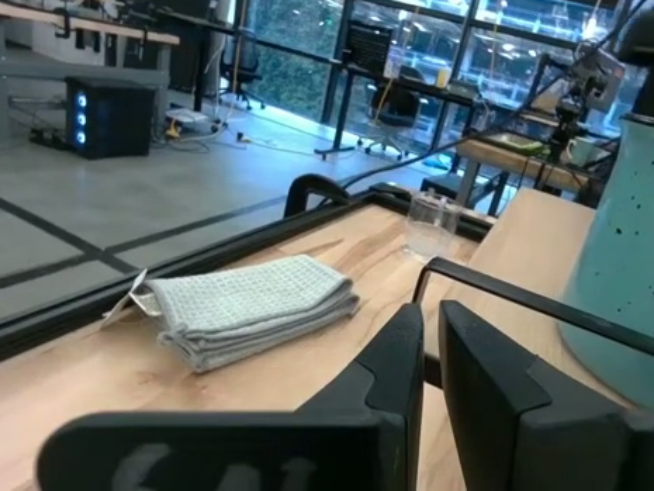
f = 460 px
From where this photo was taken, how far away is the grey cloth near x=245, y=308, in mm? Reply in plain English.
From the viewpoint of this photo, the grey cloth near x=245, y=308 is 386 millimetres away.
The grey cloth near x=245, y=308, length end to end, in mm? Reply in plain English.
The longest visible dimension of the grey cloth near x=245, y=308 is 178 millimetres.
